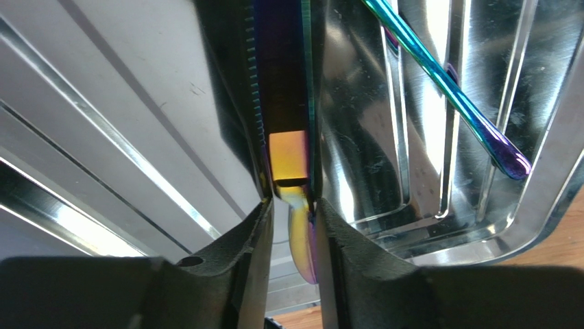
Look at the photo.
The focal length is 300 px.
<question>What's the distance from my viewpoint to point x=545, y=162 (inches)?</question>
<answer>5.9</answer>
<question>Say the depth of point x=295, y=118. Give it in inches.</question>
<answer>4.3</answer>
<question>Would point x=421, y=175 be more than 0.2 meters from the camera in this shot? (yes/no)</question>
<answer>no</answer>
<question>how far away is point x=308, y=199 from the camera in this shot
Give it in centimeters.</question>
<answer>13.5</answer>
